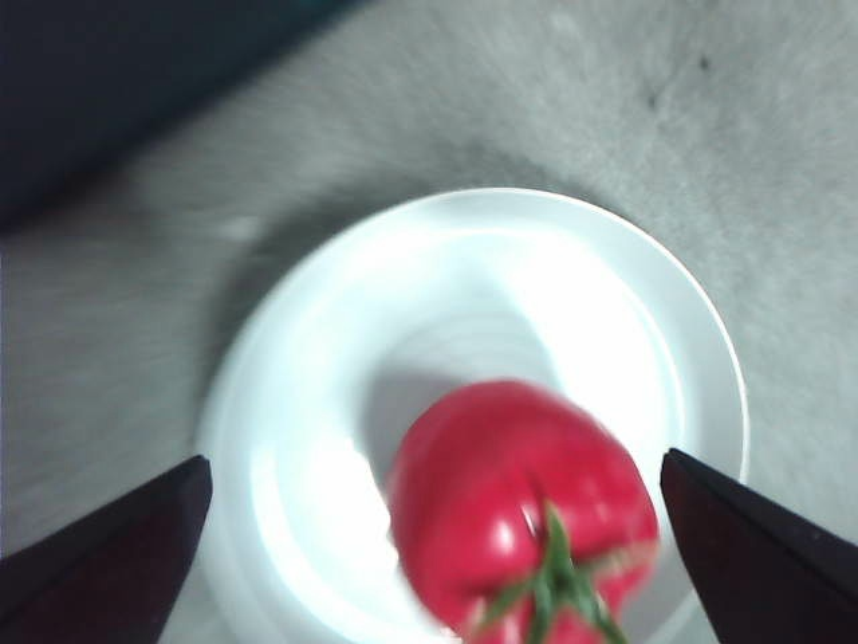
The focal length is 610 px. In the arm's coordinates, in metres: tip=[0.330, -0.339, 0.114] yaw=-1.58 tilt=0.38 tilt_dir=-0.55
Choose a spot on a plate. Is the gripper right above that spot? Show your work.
Plate: at (337, 269)
Going straight down, the gripper lands at: (392, 402)
Gap right in the picture ≈ -0.018 m
Gap up in the picture ≈ 0.045 m
Picture right, in the arm's axes = (cos(yaw), sin(yaw)) = (cos(-1.58), sin(-1.58)) = (-0.009, -1.000)
Picture up, in the arm's axes = (-sin(yaw), cos(yaw)) = (1.000, -0.009)
Move = gap right × picture right + gap up × picture up = -0.018 × (-0.009, -1.000) + 0.045 × (1.000, -0.009) = (0.045, 0.018) m
Goal = tip + move = (0.330, -0.339) + (0.045, 0.018) = (0.375, -0.321) m
Distance to move = √(0.045² + 0.018²) = 0.048 m
Lined up (within 0.02 m)? 0.048 ≥ 0.02, so no
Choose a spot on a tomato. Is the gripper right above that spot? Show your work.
Tomato: at (523, 510)
Going straight down, the gripper lands at: (392, 402)
Gap right in the picture ≈ 0.022 m
Gap up in the picture ≈ -0.016 m
Picture right, in the arm's axes = (cos(yaw), sin(yaw)) = (cos(-1.58), sin(-1.58)) = (-0.009, -1.000)
Picture up, in the arm's axes = (-sin(yaw), cos(yaw)) = (1.000, -0.009)
Move = gap right × picture right + gap up × picture up = 0.022 × (-0.009, -1.000) + (-0.016) × (1.000, -0.009) = (-0.016, -0.022) m
Goal = tip + move = (0.330, -0.339) + (-0.016, -0.022) = (0.314, -0.361) m
Distance to move = √((-0.016)² + (-0.022)²) = 0.027 m
Lined up (within 0.02 m)? 0.027 ≥ 0.02, so no
